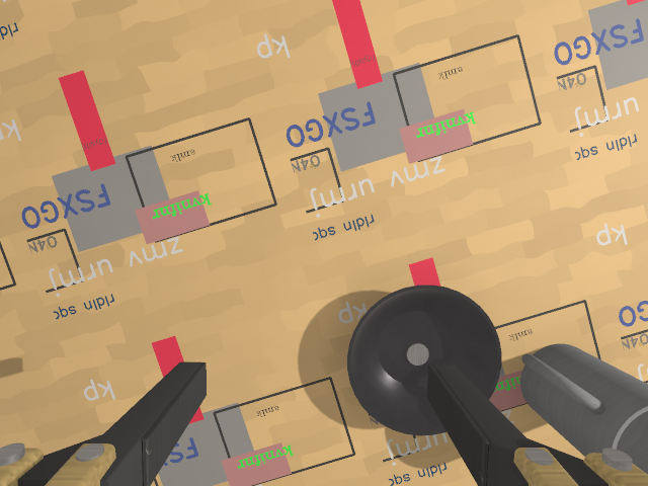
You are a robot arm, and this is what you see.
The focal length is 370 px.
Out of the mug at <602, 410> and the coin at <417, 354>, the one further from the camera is the coin.
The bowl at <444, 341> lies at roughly 0.35m from the camera.
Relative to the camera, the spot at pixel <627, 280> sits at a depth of 0.35m.
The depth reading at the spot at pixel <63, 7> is 0.33m.
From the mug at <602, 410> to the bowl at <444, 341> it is 0.12m.
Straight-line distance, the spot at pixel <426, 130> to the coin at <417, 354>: 0.21m.
